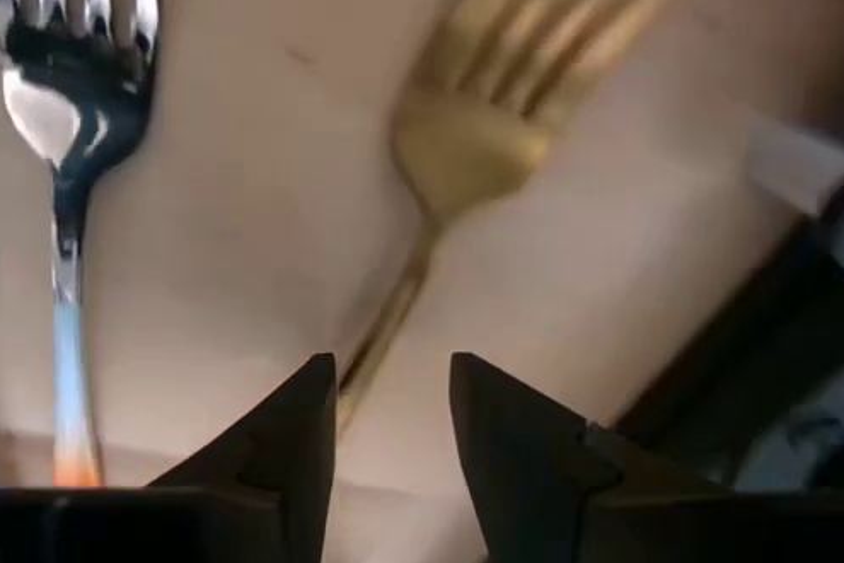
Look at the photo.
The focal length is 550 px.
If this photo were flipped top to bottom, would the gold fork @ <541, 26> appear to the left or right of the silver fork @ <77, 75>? right
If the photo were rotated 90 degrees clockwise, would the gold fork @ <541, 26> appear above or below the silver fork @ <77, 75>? below
